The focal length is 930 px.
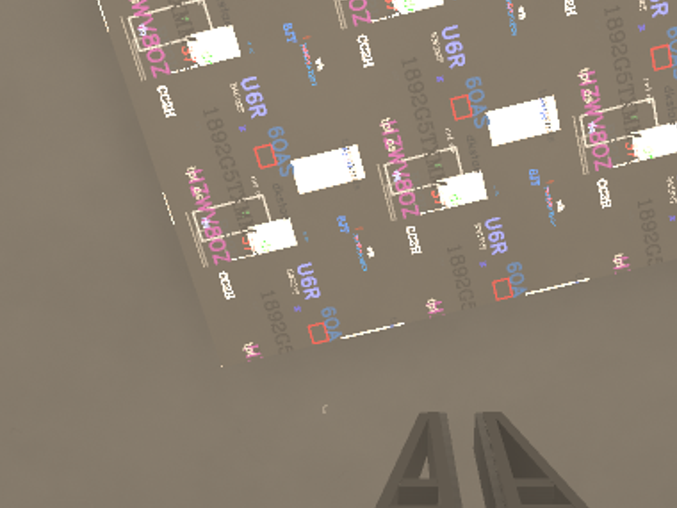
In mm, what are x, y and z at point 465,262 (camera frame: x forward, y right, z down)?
(352, 48, 3)

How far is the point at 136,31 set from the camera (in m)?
0.32

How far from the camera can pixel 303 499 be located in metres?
0.41

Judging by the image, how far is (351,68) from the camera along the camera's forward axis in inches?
12.85

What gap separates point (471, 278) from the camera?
1.162ft

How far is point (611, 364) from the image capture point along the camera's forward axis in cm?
38.3

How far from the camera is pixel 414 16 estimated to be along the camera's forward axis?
32.0 centimetres

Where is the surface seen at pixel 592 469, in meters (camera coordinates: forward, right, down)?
(0.401, 0.109, 0.093)

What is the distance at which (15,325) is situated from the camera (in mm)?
381

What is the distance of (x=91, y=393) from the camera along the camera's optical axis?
391 millimetres

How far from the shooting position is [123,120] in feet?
1.15
